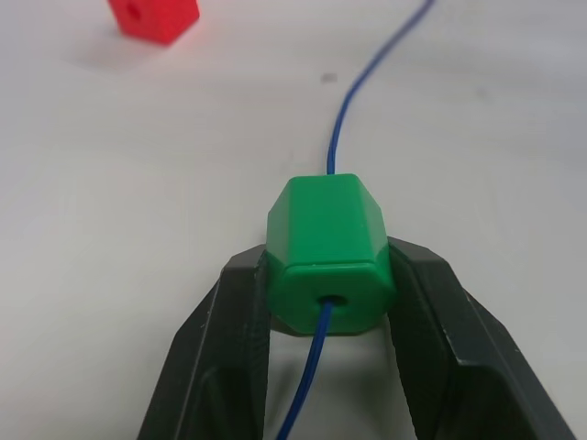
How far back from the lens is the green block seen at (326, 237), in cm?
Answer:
8.0 centimeters
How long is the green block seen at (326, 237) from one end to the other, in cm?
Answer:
4.0 centimeters
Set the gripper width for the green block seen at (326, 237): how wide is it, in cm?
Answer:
2.8 centimeters
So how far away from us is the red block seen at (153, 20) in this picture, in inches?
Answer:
6.7 inches
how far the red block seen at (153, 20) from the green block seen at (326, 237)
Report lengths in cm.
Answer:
15.3 centimeters
